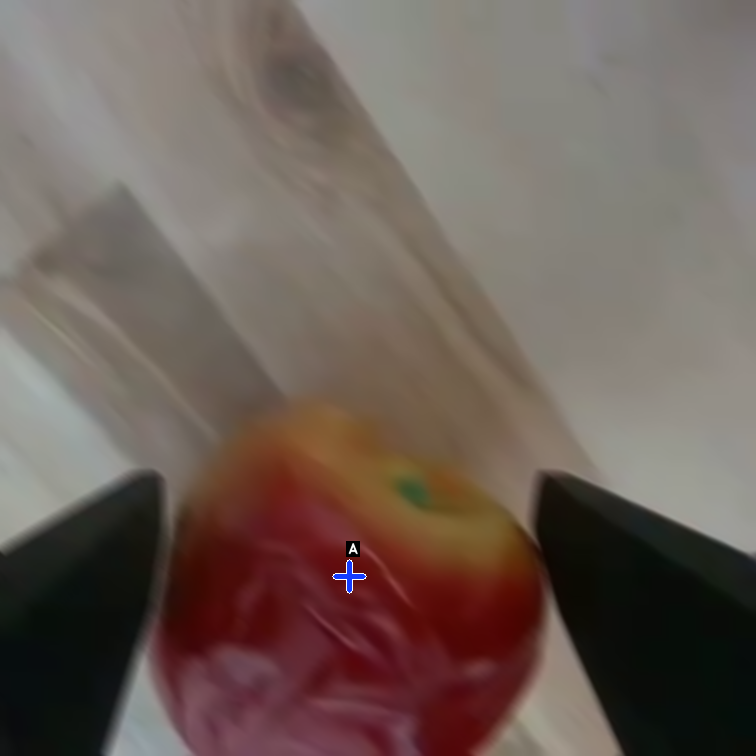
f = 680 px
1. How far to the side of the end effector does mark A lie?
0.4 cm left.
